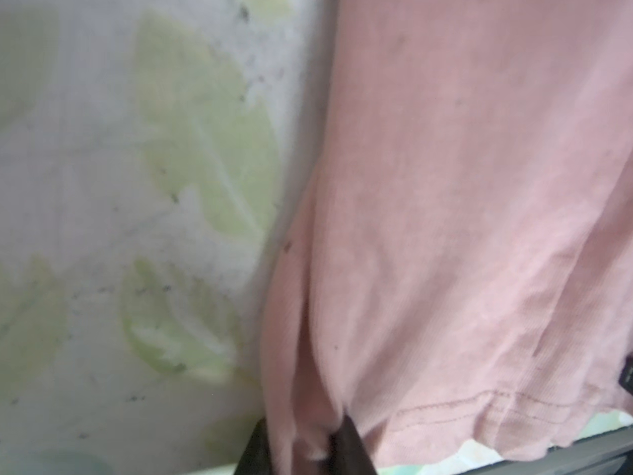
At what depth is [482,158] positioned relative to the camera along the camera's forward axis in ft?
0.242

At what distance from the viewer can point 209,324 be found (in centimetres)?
7.3

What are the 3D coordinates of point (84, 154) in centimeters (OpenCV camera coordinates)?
(-3.6, -1.2, 5.2)

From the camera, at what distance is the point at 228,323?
75mm

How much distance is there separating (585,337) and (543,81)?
8.2cm

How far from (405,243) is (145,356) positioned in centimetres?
6.1

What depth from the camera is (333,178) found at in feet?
0.220

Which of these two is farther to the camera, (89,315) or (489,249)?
(489,249)

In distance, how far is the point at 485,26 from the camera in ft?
0.209

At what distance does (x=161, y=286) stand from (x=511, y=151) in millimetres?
77

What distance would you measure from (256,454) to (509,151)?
0.276ft

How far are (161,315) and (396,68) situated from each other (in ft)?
0.207

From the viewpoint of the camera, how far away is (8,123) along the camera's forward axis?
4.7cm

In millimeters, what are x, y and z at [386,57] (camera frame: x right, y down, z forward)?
(12, -30, 61)

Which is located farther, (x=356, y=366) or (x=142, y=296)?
(x=356, y=366)

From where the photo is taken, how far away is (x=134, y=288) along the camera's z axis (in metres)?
0.063

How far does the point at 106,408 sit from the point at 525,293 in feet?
0.369

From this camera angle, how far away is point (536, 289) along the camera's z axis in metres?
0.103

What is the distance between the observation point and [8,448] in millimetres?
65

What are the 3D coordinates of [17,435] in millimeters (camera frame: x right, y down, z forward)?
(-60, 37, 64)
